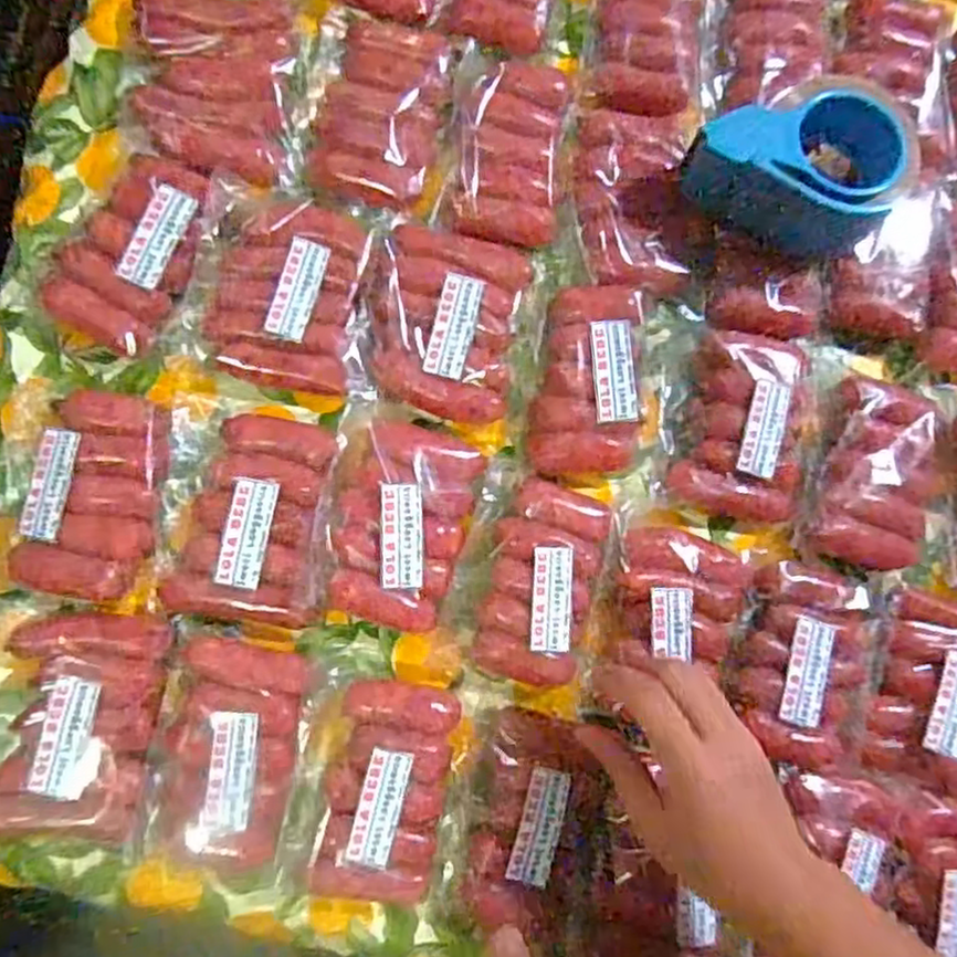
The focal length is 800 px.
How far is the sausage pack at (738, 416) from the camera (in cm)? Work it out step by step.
Edges: (760, 336), (723, 521)
Actual size ≈ 13.3 cm
Apparent size = √((760 − 723)² + (521 − 336)²) = 189 px
Distance = focal length × actual size / apparent size = 800 × 13.3 / 189 = 56.3 cm
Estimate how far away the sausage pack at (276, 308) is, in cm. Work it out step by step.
Edges: (301, 200), (269, 387)
Actual size ≈ 12.8 cm
Apparent size = √((301 − 269)² + (387 − 200)²) = 190 px
Distance = focal length × actual size / apparent size = 800 × 12.8 / 190 = 53.9 cm
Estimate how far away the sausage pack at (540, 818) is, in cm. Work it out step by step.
Edges: (566, 721), (527, 941)
Actual size ≈ 14.2 cm
Apparent size = √((566 − 527)² + (941 − 721)²) = 223 px
Distance = focal length × actual size / apparent size = 800 × 14.2 / 223 = 50.9 cm
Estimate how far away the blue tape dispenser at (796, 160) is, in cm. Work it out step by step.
Edges: (680, 167), (915, 167)
Actual size ≈ 16.3 cm
Apparent size = 915 − 680 = 235 px
Distance = focal length × actual size / apparent size = 800 × 16.3 / 235 = 55.5 cm
